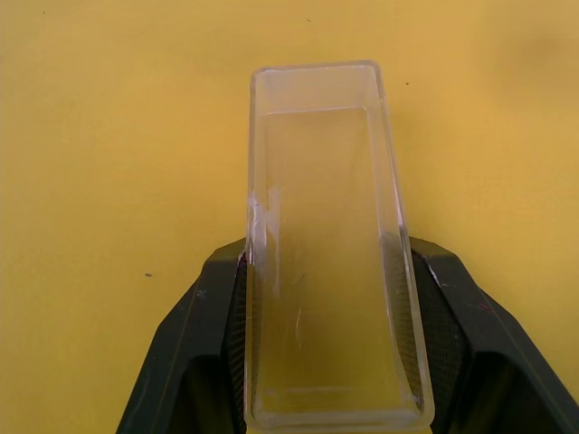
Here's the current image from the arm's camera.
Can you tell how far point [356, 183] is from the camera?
Around 4.1 in.

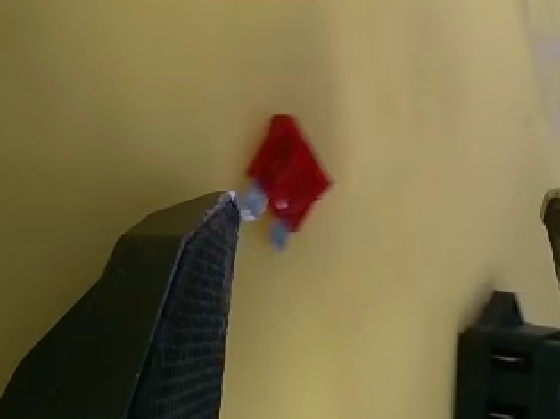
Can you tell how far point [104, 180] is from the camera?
Around 3.8 in.

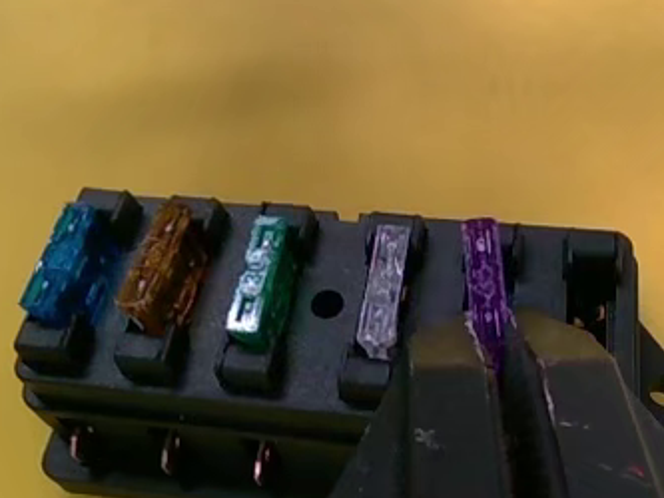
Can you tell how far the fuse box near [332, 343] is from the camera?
Around 4.5 in.

